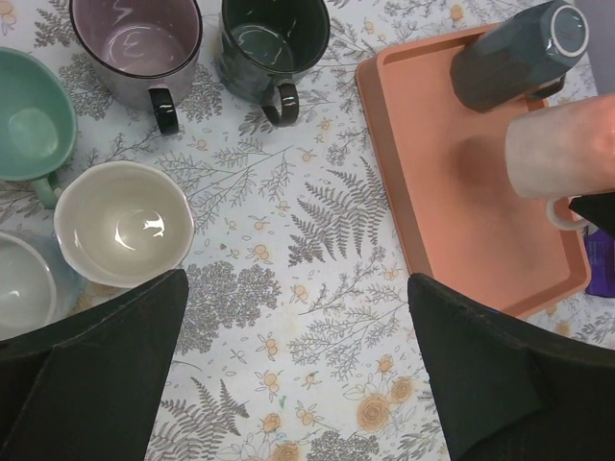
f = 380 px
Hey, the gripper's getting a bit close to the handle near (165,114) — which way should it scoot sideways to back off?
A: right
B: left
Answer: A: right
Along the horizontal axis of the image, is the handle left or right of the green cup?
A: left
B: right
Answer: B: right
Going by the picture alone, is the handle up or down from the mug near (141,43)? Choose one.
A: down
B: up
Answer: A: down
Left or right: which lateral move takes the gripper toward the mug?
A: right
B: left
Answer: B: left
fingertips past the handle after moving the gripper 10 centimeters forward?
A: No
B: Yes
Answer: A: No
